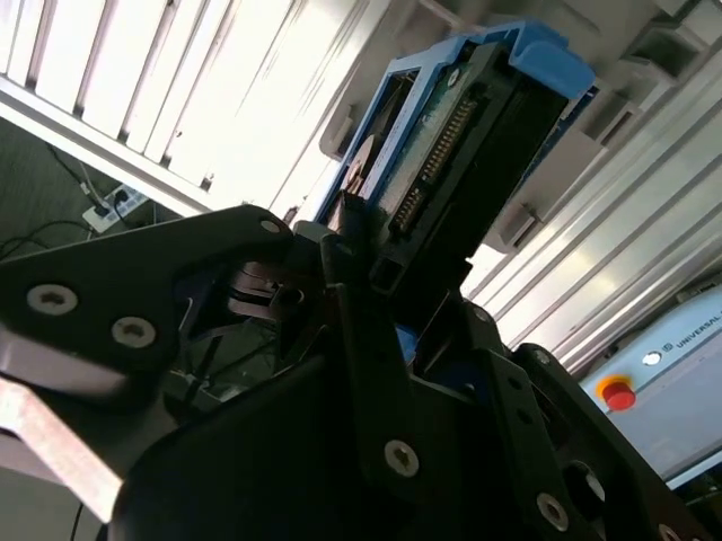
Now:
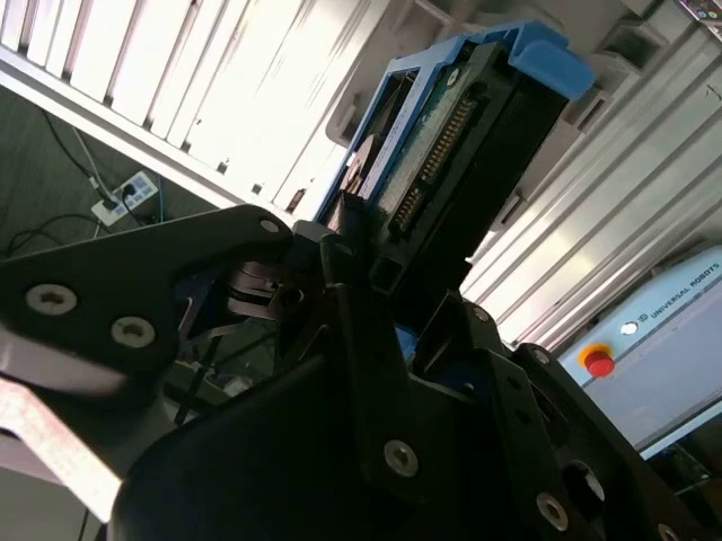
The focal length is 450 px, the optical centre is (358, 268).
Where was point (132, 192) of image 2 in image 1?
[124, 198]
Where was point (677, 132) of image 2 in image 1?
[710, 146]
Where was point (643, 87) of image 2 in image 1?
[675, 96]
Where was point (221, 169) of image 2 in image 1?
[205, 186]
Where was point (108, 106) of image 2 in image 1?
[79, 117]
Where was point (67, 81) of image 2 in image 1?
[31, 90]
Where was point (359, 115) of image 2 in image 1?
[356, 124]
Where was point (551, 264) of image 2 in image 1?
[566, 288]
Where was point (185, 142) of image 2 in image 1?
[165, 156]
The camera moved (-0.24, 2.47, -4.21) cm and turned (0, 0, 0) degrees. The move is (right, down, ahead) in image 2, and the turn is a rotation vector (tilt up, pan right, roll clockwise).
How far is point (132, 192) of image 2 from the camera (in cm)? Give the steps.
Match in image 1: (124, 198)
Lens distortion: small
Without the rotation = (124, 198) rotated by (0, 0, 0) degrees = (124, 198)
Shift in x = 124 - 132 = -8 px, too small to triangulate
Depth ≈ 135.9 cm
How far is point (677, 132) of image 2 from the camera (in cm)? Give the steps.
Match in image 1: (710, 146)
Lens distortion: small
Without the rotation = (710, 146) rotated by (0, 0, 0) degrees = (710, 146)
Shift in x = 710 - 677 = 33 px
Pixels from centre = 710 - 358 = 352 px
Depth = (focal length × move right - pixels from centre × move ahead) / shift = (450 × (-0.24) - 352 × (-4.21)) / 33 = (-108 - (-1481.92)) / 33 = 1373.92 / 33 = 41.6 cm
